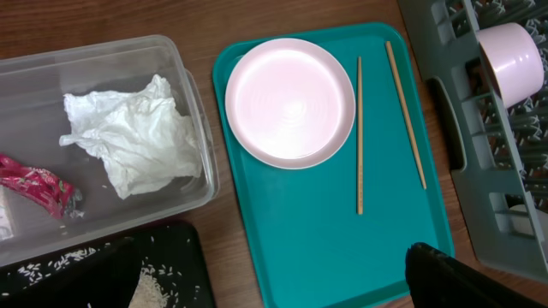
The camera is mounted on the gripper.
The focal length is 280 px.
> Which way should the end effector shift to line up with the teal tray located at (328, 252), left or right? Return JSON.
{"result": "right"}
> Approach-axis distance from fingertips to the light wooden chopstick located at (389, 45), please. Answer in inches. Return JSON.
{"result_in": 15.9}
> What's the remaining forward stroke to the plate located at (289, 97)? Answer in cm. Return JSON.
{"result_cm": 33.4}
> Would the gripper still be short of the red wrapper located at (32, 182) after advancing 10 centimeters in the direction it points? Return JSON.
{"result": true}
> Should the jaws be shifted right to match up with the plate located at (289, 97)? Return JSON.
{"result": true}
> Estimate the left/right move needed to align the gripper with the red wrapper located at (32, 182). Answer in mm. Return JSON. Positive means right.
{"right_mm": -284}
